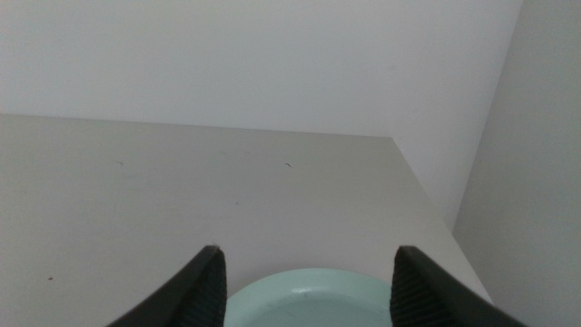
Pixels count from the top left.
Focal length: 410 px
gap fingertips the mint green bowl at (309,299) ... 22.4 cm.
